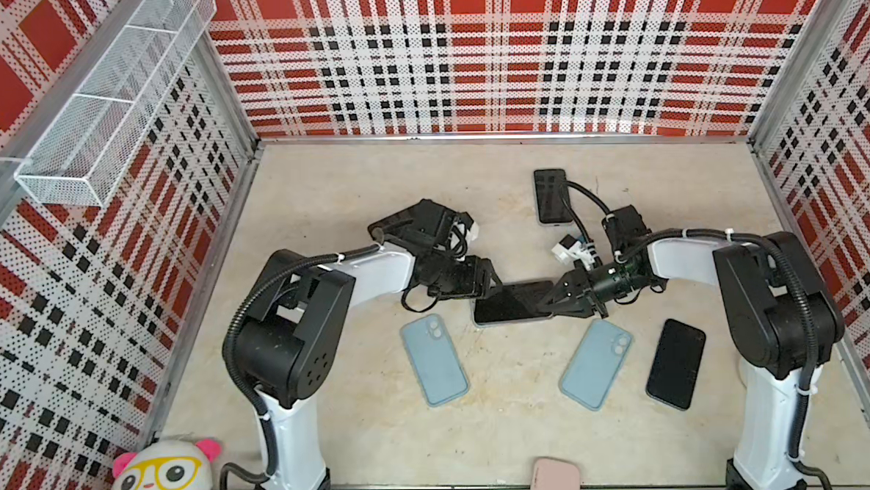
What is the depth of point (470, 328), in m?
0.942
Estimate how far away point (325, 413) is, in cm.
85.3
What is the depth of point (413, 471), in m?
0.798
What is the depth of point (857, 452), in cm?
81.3
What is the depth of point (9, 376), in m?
0.639
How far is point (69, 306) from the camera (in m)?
0.733
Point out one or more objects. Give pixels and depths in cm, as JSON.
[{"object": "black phone", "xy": [675, 364], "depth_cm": 89.8}, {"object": "white wire basket", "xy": [81, 159], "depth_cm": 69.4}]
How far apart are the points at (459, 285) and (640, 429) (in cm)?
35.9
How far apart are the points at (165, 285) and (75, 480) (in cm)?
31.6
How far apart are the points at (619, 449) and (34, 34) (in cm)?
98.1
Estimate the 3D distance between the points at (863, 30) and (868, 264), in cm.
40.7
